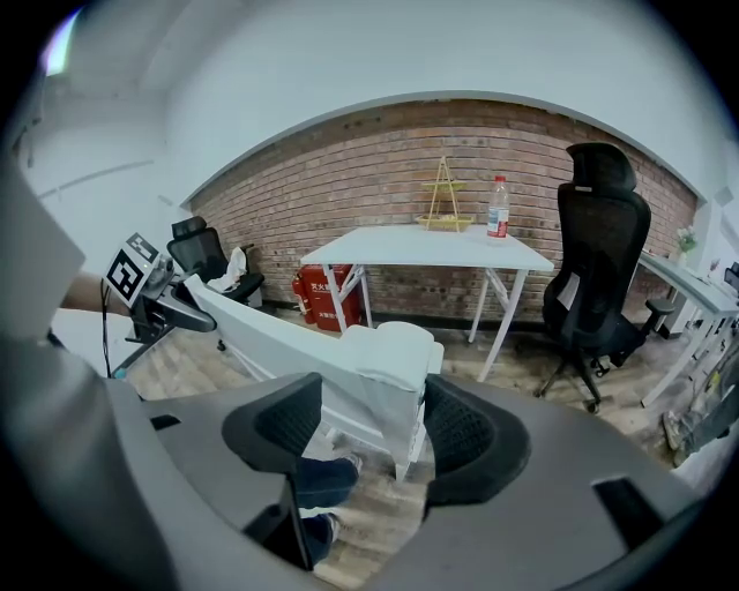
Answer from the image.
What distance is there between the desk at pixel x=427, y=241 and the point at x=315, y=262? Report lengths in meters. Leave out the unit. 0.406
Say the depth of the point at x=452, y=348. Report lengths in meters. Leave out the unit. 1.077
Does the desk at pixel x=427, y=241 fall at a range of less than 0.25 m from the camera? No
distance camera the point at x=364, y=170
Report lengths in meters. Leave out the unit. 0.904
